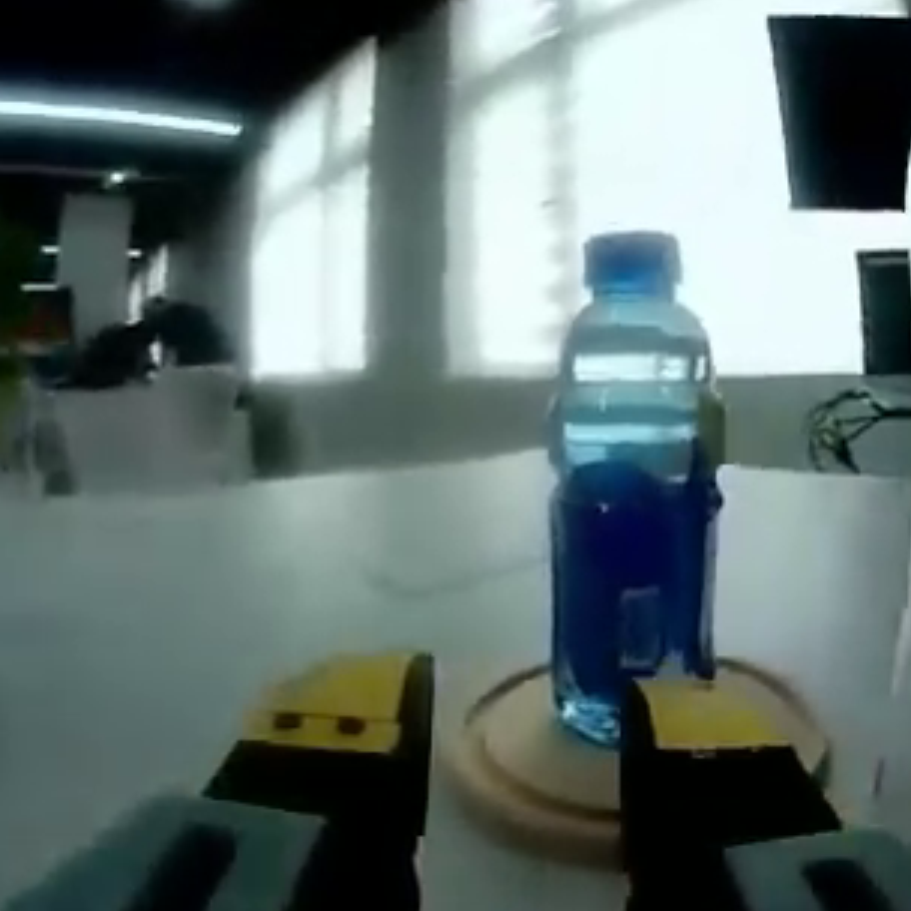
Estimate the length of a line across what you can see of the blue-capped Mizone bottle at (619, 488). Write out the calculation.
True span ≈ 6.4 cm
Endpoints: (552, 488), (717, 488)
Apparent span = 717 - 552 = 165 px
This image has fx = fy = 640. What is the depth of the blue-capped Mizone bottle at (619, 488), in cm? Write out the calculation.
Distance = focal length · true span / apparent span = 640 · 6.4 / 165 = 24.8 cm
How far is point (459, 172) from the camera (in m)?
2.381
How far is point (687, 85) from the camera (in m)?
1.645
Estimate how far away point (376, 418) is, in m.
2.893
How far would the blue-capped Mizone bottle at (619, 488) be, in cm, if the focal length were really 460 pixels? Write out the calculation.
Distance = focal length · true span / apparent span = 460 · 6.4 / 165 = 17.8 cm
